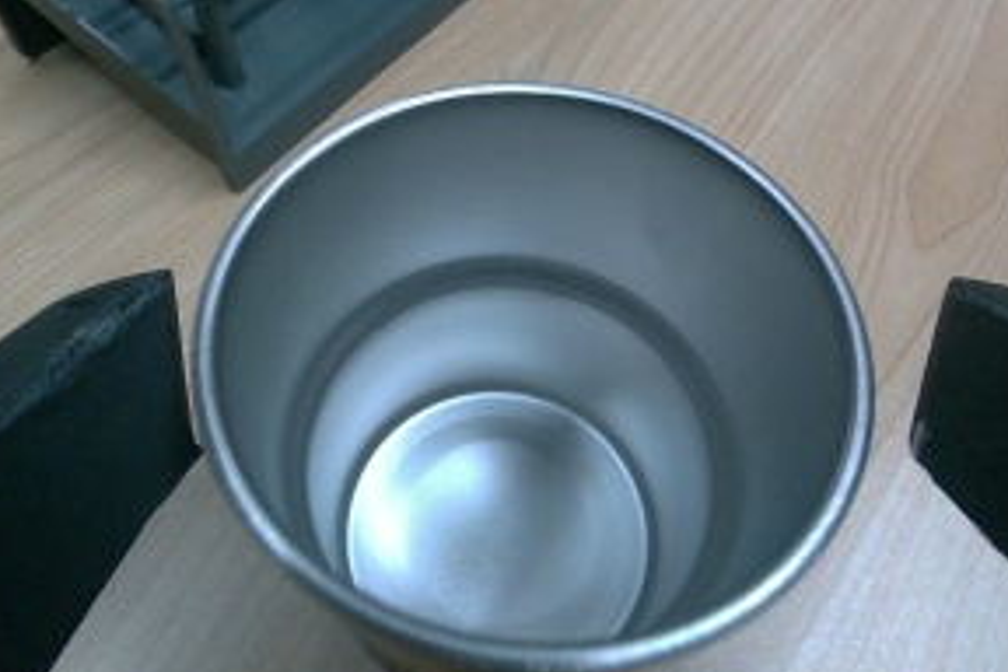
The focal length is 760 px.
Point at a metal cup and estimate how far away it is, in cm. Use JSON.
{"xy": [533, 355], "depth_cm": 15.3}
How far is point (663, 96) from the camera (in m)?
0.236
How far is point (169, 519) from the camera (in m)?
0.157
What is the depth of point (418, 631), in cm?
6.9
